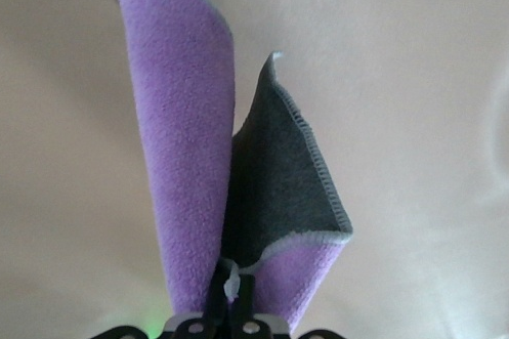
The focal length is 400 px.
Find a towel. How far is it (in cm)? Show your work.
Position in the image: (249, 203)
Endpoints: (146, 157), (309, 129)
Span in pixels = sqrt((309 - 146)^2 + (157 - 129)^2) = 165 px
Real span ≈ 7.5 cm
Distance = focal length * real span / span in pixels = 400 * 7.5 / 165 = 18.2 cm
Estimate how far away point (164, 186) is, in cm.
16.9
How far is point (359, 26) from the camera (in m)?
0.390
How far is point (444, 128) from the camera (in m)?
0.520
